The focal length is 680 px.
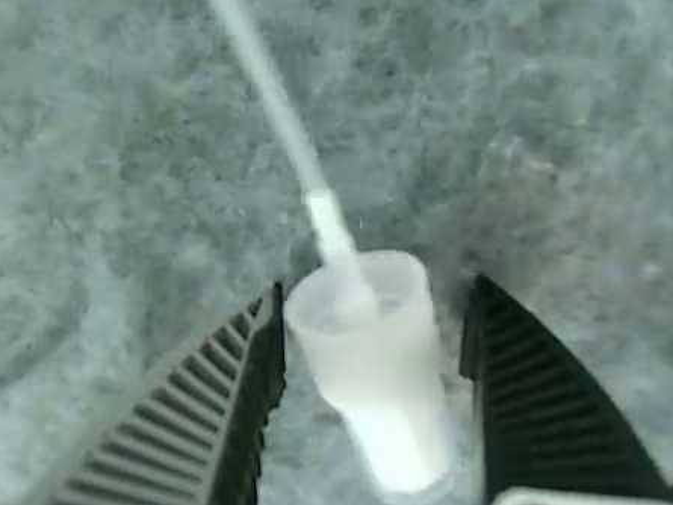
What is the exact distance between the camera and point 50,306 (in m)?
0.125

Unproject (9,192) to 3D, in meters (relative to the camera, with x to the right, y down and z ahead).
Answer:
(-0.055, -0.010, 0.117)

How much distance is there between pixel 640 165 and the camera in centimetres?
11.1

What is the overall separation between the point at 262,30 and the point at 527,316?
2.50 inches

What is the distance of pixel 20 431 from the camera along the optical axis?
0.444 ft

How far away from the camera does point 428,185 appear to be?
114mm

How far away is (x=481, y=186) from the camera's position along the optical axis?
0.114 m

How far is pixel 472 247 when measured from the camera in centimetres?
11.8

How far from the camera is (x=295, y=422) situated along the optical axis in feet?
0.438

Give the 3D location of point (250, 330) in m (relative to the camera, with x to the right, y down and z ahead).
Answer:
(-0.014, 0.013, 0.115)

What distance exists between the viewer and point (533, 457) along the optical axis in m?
0.087

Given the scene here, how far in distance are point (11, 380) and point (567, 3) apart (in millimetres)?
118

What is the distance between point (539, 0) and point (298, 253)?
57mm

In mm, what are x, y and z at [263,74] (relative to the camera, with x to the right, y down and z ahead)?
(-12, -28, 108)

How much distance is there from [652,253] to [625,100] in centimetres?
2.8

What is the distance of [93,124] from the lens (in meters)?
0.112
